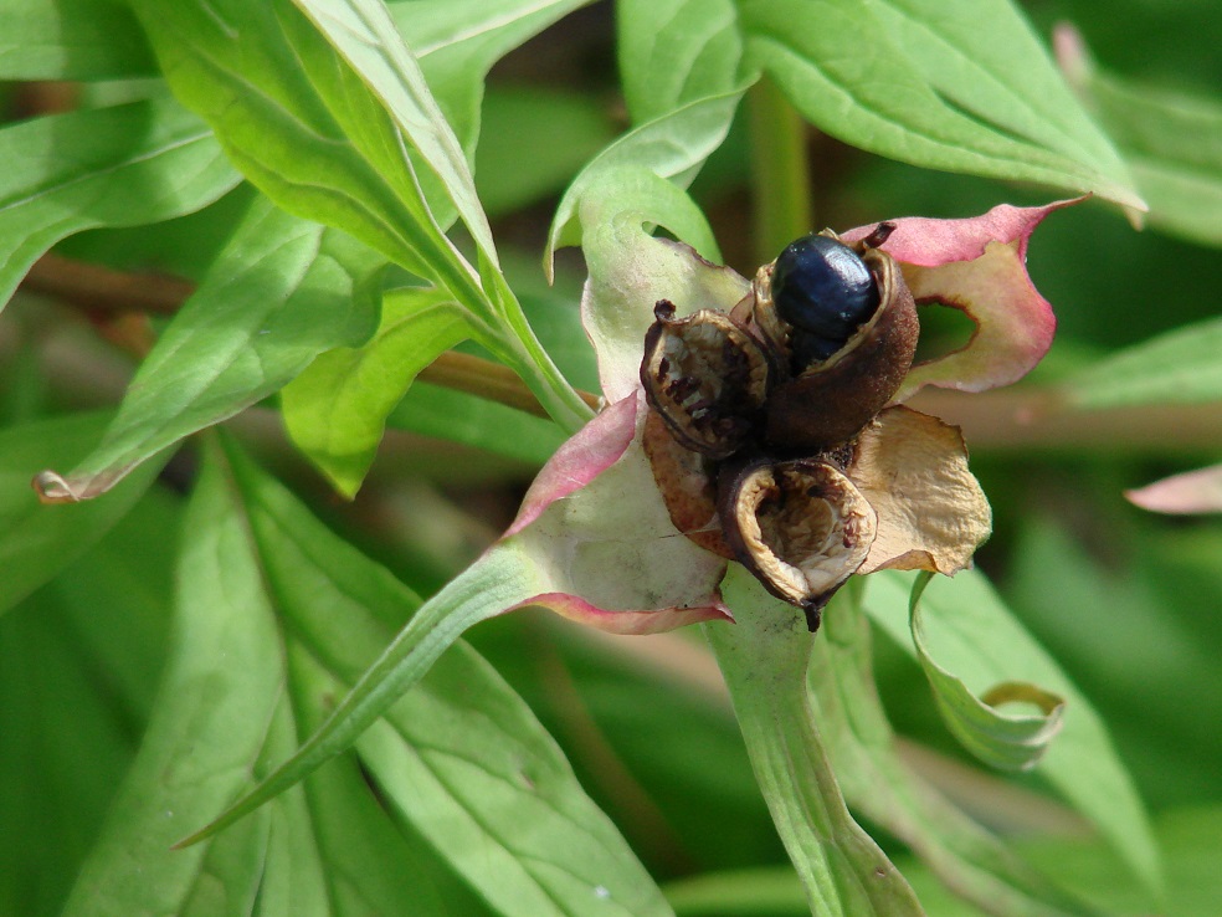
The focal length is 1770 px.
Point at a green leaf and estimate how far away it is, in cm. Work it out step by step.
Position in the image: (396, 670)
Edges: (183, 841), (518, 561)
Apparent size = √((518 - 183)² + (841 - 561)²) = 437 px
Real size ≈ 2.9 cm
Distance from the camera = focal length · real size / apparent size = 1770 · 2.9 / 437 = 11.7 cm
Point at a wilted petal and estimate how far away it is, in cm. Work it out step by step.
Position in the image: (612, 534)
Edges: (565, 445), (662, 629)
Apparent size = √((662 - 565)² + (629 - 445)²) = 208 px
Real size ≈ 1.5 cm
Distance from the camera = focal length · real size / apparent size = 1770 · 1.5 / 208 = 12.8 cm
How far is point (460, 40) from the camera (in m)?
0.165
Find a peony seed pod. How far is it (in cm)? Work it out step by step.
Position in the image: (833, 338)
Edges: (814, 452), (846, 246)
Apparent size = √((846 - 814)² + (452 - 246)²) = 208 px
Real size ≈ 1.5 cm
Distance from the camera = focal length · real size / apparent size = 1770 · 1.5 / 208 = 12.8 cm
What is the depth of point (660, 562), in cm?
12.8
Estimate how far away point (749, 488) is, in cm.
12.4
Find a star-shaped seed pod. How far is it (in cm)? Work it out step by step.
Position in the image: (774, 420)
Edges: (525, 559), (1067, 201)
Apparent size = √((1067 - 525)² + (559 - 201)²) = 650 px
Real size ≈ 4.7 cm
Distance from the camera = focal length · real size / apparent size = 1770 · 4.7 / 650 = 12.8 cm
